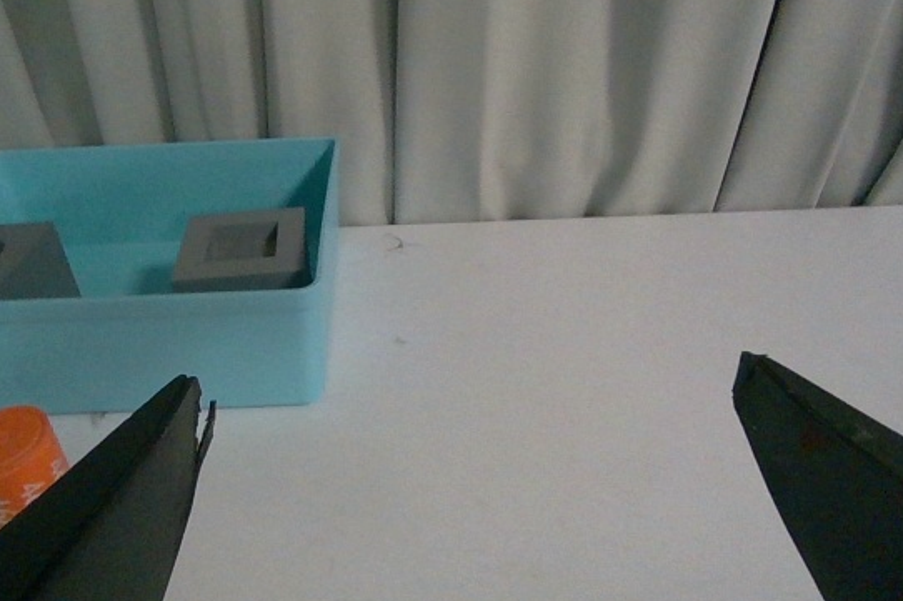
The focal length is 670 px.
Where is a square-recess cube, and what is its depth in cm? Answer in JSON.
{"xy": [244, 250], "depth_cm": 48.0}
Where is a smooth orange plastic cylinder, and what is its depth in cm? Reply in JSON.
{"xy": [7, 456], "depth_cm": 31.8}
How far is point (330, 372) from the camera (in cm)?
48.4
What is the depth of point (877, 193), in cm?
65.8
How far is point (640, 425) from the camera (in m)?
0.434
